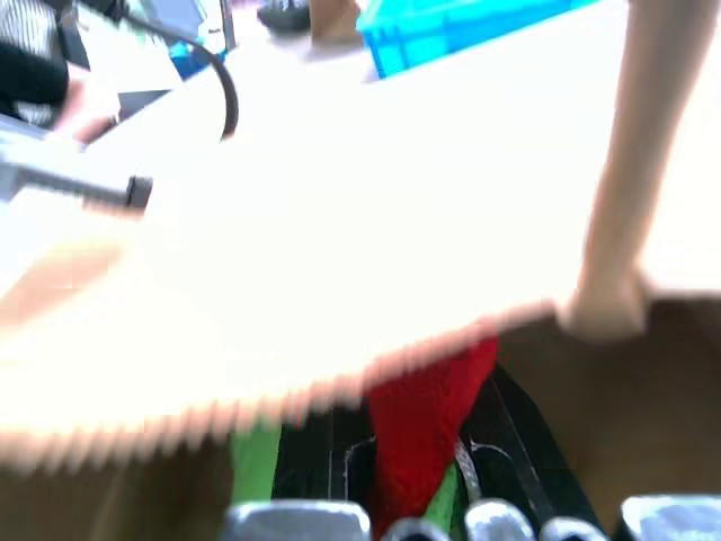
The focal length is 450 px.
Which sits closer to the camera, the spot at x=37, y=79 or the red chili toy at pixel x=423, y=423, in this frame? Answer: The red chili toy at pixel x=423, y=423
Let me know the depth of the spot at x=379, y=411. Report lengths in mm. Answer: 63 mm
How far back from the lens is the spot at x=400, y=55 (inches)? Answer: 12.7 in
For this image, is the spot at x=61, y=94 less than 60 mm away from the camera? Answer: No
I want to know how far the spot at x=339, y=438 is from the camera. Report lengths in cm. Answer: 6.1 cm
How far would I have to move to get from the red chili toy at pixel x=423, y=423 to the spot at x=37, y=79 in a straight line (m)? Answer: 0.105 m
